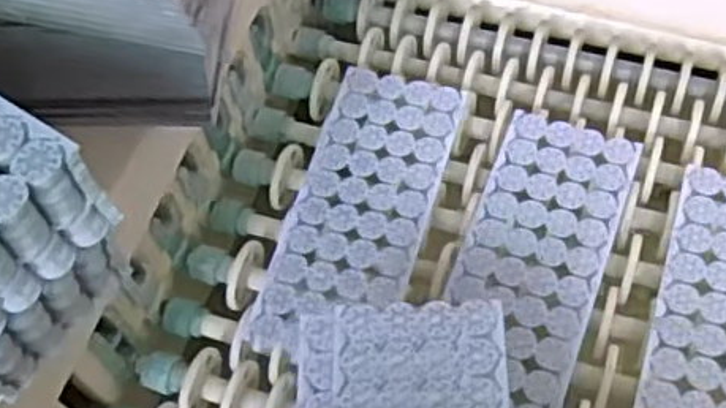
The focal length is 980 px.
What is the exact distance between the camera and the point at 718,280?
1.790 ft

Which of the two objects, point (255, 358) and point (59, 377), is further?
point (255, 358)

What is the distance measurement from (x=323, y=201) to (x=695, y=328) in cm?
22.5

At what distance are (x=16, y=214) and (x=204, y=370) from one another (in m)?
0.23

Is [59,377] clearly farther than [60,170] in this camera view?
Yes

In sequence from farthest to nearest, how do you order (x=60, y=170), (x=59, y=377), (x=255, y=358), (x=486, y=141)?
(x=486, y=141), (x=255, y=358), (x=59, y=377), (x=60, y=170)

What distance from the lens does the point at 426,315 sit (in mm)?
472

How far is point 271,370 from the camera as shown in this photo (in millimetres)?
568

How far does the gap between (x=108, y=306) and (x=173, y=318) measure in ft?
0.21

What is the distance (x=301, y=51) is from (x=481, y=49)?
0.12 m

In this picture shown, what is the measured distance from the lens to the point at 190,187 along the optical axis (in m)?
0.59

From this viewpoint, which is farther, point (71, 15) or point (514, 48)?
point (514, 48)

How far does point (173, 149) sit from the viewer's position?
0.56 metres

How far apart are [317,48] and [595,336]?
0.28 meters

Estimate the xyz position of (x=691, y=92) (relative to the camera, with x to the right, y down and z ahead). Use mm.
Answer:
(212, -72, 627)

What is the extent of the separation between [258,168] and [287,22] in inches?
4.24

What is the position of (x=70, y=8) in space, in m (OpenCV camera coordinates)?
(-0.130, -0.087, 0.440)

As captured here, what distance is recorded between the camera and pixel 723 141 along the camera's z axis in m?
0.61

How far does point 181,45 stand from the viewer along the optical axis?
436mm

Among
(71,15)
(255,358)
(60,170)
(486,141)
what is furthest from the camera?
(486,141)

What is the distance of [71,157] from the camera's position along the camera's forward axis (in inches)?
14.65

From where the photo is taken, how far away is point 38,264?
390 mm

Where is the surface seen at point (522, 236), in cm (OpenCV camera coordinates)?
(9.3, 1.9, 57.3)
